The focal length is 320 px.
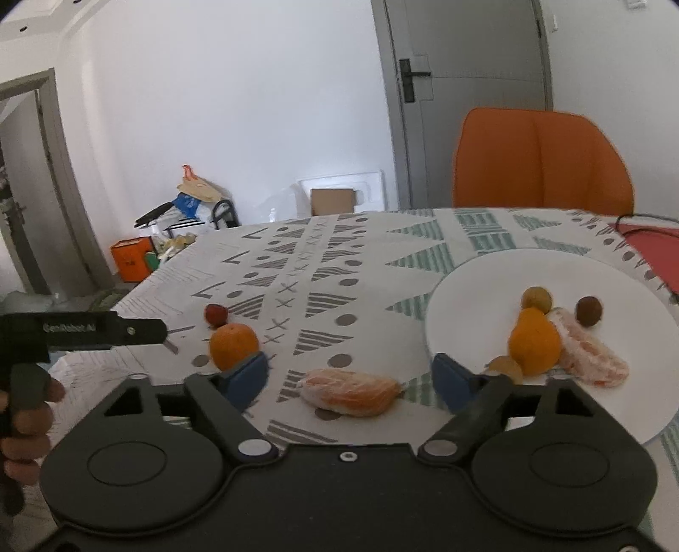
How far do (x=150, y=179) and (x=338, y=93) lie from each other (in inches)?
55.40

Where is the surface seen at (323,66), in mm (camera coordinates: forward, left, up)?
(1328, 127, 1076)

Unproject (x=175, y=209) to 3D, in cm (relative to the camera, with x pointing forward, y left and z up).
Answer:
(173.3, 107.9, 44.1)

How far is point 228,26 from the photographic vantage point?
1237mm

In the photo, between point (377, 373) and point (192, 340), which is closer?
point (377, 373)

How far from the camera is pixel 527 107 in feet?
4.04

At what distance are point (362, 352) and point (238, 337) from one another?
94mm

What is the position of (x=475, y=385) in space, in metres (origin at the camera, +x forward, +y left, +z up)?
(0.093, -0.041, -0.034)

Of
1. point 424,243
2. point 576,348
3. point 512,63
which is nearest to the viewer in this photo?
point 576,348

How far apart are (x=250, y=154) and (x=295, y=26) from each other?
0.77m

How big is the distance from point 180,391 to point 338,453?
0.05 m

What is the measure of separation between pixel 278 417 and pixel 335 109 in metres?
1.58

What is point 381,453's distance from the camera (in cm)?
5.6

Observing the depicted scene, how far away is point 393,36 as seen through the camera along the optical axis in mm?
1186

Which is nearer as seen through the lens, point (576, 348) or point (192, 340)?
point (576, 348)

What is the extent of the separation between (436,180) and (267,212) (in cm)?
89.7

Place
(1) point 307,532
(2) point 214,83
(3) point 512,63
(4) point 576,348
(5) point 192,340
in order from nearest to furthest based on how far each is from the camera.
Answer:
(1) point 307,532 → (4) point 576,348 → (5) point 192,340 → (3) point 512,63 → (2) point 214,83

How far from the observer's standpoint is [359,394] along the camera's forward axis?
0.18 m

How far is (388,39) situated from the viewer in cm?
119.4

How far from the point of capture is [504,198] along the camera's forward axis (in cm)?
60.6

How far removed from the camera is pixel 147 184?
183.7cm

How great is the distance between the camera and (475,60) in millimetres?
1175

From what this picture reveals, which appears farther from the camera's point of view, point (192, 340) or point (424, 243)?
point (424, 243)
